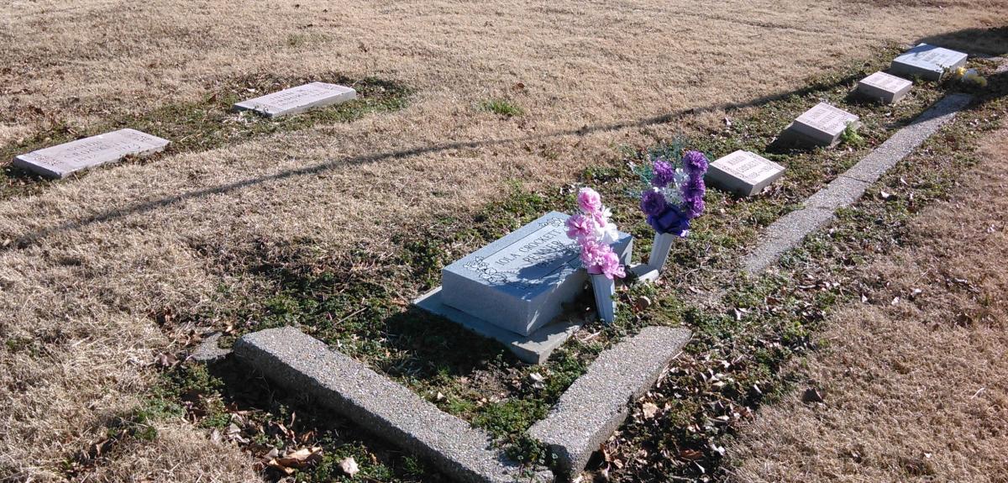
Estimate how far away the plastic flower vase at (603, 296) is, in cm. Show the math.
Edges: (600, 274), (611, 323)
Actual span ≈ 27.8 cm
Apparent span = √((611 - 600)² + (323 - 274)²) = 50 px
Focal length ≈ 750 px
Depth = focal length × actual span / apparent span = 750 × 27.8 / 50 = 417.0 cm
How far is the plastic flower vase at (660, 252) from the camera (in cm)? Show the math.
Edges: (667, 233), (651, 268)
Actual span ≈ 24.2 cm
Apparent span = √((667 - 651)² + (268 - 233)²) = 38 px
Depth = focal length × actual span / apparent span = 750 × 24.2 / 38 = 477.6 cm
